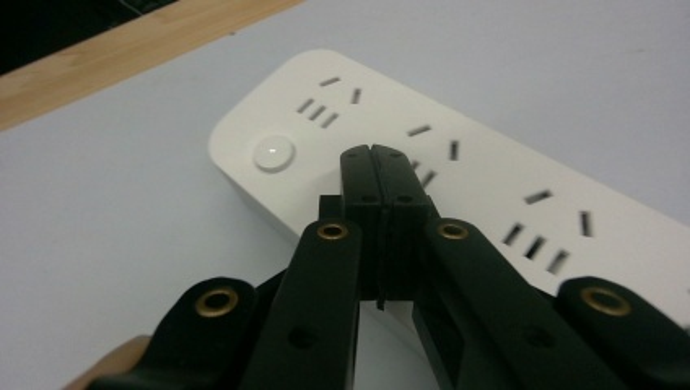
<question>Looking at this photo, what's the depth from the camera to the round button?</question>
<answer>About 130 millimetres</answer>
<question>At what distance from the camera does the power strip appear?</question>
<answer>About 113 millimetres</answer>
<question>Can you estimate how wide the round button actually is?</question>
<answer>About 15 millimetres</answer>
